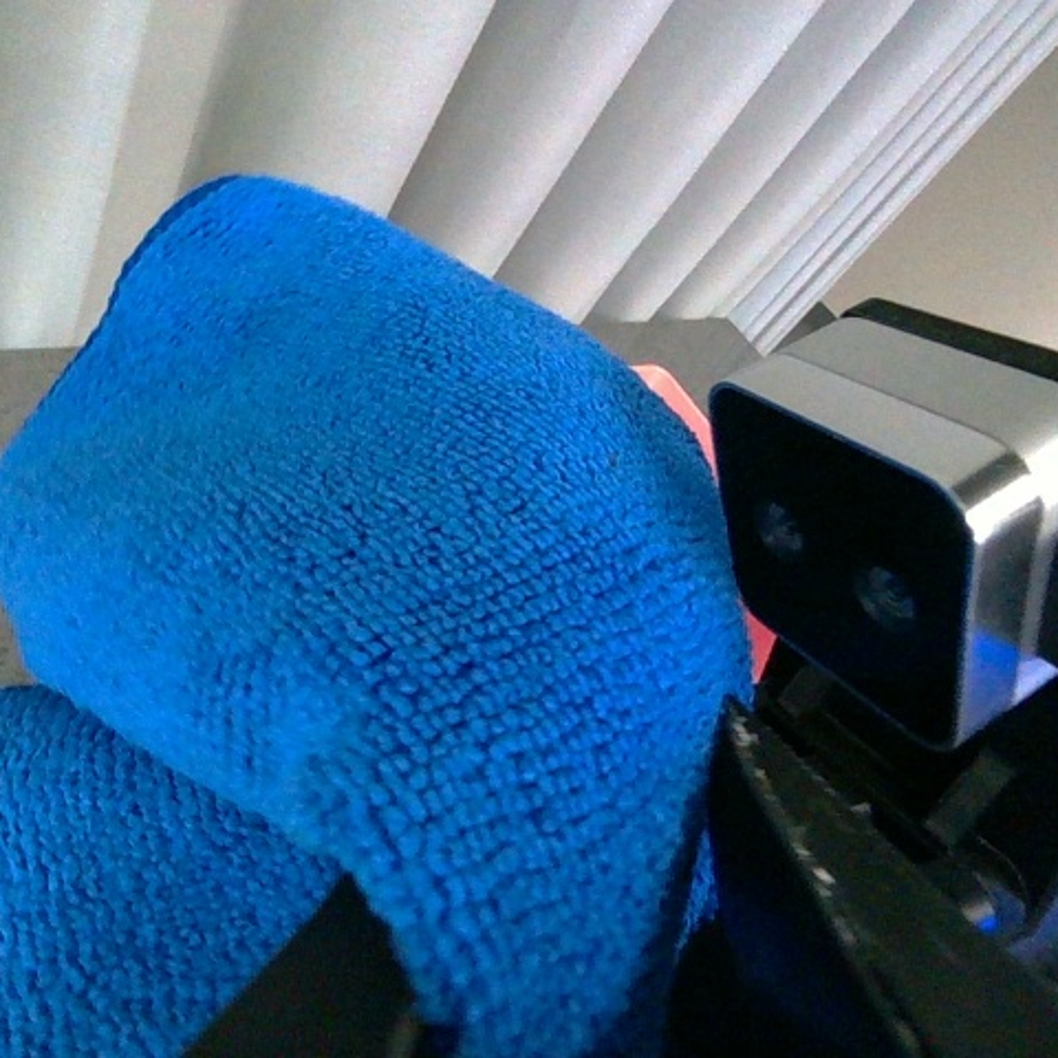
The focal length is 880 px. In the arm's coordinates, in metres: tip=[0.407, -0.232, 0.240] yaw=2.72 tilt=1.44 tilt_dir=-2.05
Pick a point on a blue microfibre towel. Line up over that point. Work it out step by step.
Blue microfibre towel: pixel (27, 891)
Spot straight below the gripper: (592, 727)
Gap right in the picture ≈ -0.051 m
Gap up in the picture ≈ -0.015 m
Picture right, in the arm's axes = (cos(yaw), sin(yaw)) = (cos(2.72), sin(2.72)) = (-0.912, 0.409)
Picture up, in the arm's axes = (-sin(yaw), cos(yaw)) = (-0.409, -0.912)
Move = gap right × picture right + gap up × picture up = -0.051 × (-0.912, 0.409) + (-0.015) × (-0.409, -0.912) = (0.053, -0.007) m
New position = tip + move = (0.407, -0.232) + (0.053, -0.007) = (0.460, -0.239) m
Length of the move = √(0.053² + (-0.007)²) = 0.053 m
Already lined up (within 0.02 m)? 0.053 ≥ 0.02, so no
